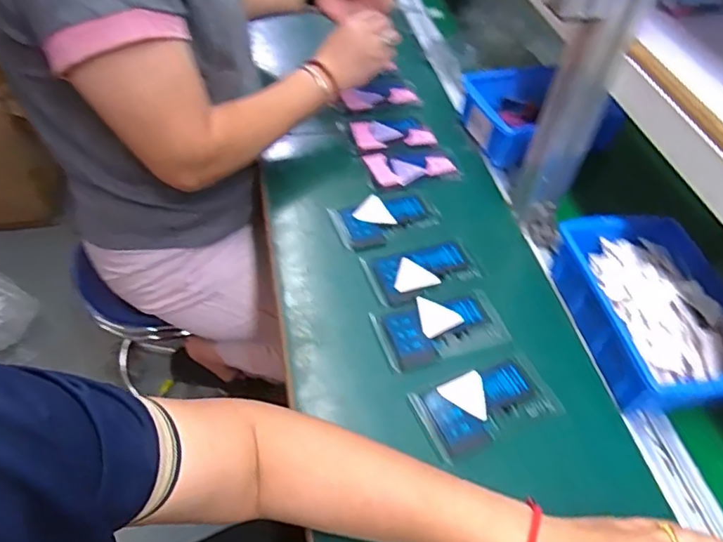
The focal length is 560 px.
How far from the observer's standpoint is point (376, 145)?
0.756 meters

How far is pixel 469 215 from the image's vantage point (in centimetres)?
69.8

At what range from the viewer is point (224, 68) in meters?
0.641

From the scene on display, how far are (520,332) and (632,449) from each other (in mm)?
140

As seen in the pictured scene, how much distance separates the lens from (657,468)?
51.0cm

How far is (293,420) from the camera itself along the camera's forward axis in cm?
41.7

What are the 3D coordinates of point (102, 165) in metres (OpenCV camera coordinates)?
(-0.316, -0.130, 0.666)

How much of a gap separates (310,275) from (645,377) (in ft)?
1.095

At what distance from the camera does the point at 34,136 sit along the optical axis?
51.28 inches

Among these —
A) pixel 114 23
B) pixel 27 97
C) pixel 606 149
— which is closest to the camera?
pixel 114 23

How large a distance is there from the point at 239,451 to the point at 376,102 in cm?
59.1

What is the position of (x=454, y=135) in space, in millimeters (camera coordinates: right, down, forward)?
(131, -194, 806)

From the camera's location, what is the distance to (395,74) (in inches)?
33.36

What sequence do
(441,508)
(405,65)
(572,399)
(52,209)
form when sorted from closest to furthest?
(441,508) → (572,399) → (405,65) → (52,209)

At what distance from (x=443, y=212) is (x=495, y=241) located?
72mm

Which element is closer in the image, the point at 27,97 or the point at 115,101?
the point at 115,101

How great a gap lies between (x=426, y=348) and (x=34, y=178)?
1234 millimetres

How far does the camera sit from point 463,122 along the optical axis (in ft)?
2.660

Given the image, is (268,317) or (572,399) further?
(268,317)

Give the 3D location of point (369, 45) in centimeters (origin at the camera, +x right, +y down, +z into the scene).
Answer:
(1.0, -29.1, 72.1)

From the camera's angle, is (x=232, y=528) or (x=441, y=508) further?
(x=232, y=528)

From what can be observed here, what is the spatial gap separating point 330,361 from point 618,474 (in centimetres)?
26.7

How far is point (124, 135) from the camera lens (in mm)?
571
